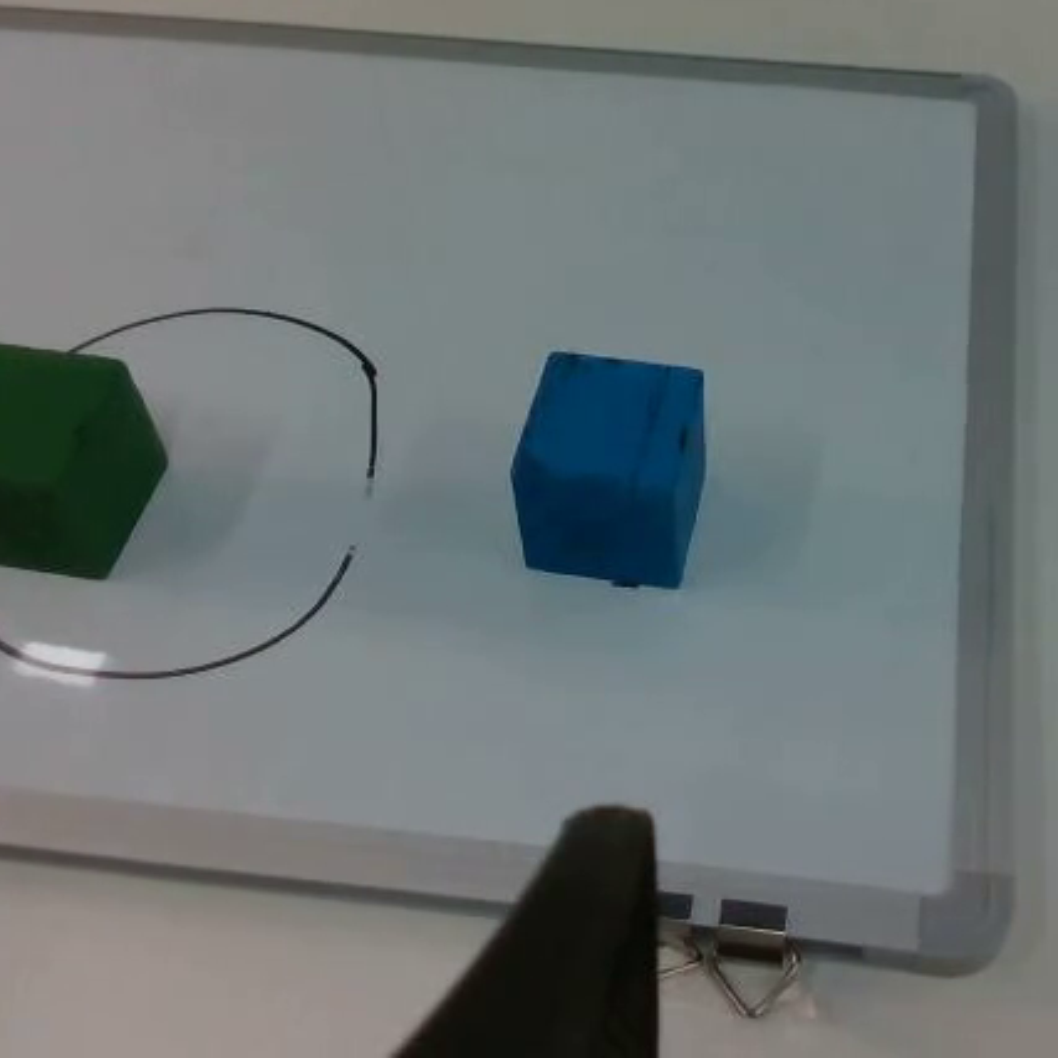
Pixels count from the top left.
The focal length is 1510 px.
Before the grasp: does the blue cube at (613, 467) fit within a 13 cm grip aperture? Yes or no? Yes.
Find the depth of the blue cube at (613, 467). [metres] 0.432 m.
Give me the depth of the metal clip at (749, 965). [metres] 0.395 m.
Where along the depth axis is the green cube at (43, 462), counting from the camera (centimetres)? 43.5 cm.
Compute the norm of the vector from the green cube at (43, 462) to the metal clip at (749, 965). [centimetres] 24.4 cm.
